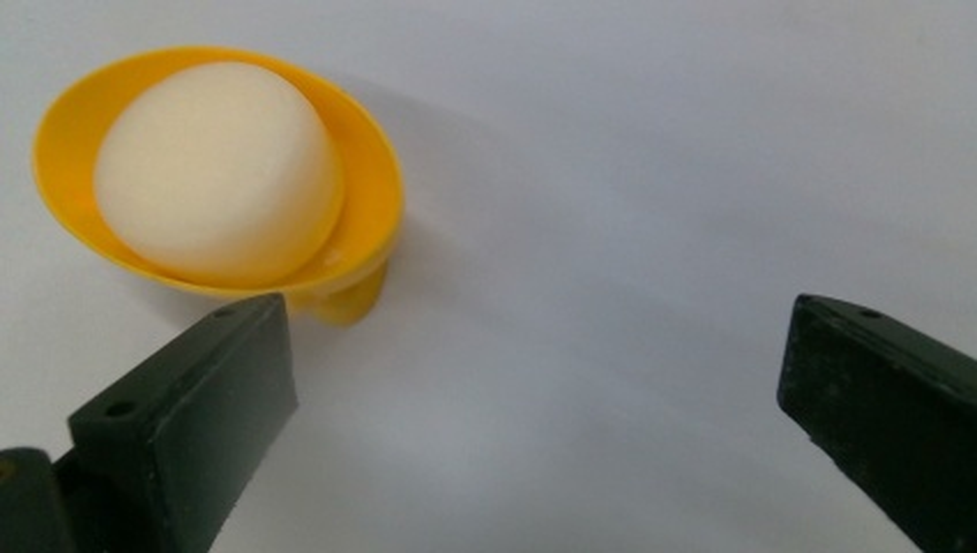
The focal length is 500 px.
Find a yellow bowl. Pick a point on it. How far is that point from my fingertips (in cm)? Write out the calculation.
Where the fingertips would meet: at (527, 305), depth ~ 11.2 cm
Yellow bowl: at (65, 155), depth ~ 15.8 cm
Forward = object depth - fingertip depth = 15.8 - 11.2 = 4.6 cm
Right of the fingertips ~ -14.3 cm
Down from the fingertips ~ -4.5 cm
Straight-line distance = sqrt(forward**2 + right**2 + down**2) = sqrt(4.6**2 + (-14.3)**2 + (-4.5)**2) = 15.7 cm
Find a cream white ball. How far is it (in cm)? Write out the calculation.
Location: (215, 167)
Edge pixels: (95, 173), (337, 173)
Span in pixels = 337 - 95 = 242 px
Real span ~ 6.7 cm
Depth = focal length * real span / span in pixels = 500 * 6.7 / 242 = 13.8 cm
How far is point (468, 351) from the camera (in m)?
0.18
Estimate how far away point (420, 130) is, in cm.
21.0
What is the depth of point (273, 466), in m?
0.17
